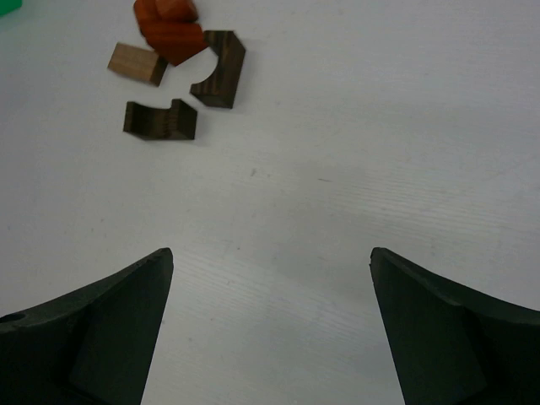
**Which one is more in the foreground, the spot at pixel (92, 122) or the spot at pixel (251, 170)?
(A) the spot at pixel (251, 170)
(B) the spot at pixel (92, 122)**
A

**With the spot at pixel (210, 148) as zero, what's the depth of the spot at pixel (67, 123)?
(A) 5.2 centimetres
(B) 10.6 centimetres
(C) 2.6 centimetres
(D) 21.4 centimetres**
A

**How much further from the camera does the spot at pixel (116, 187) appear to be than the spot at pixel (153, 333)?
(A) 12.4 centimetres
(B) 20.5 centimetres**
B

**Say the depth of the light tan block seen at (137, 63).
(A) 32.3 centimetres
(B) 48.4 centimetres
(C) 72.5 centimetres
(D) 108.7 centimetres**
A

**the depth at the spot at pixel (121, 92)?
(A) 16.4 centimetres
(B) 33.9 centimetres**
B

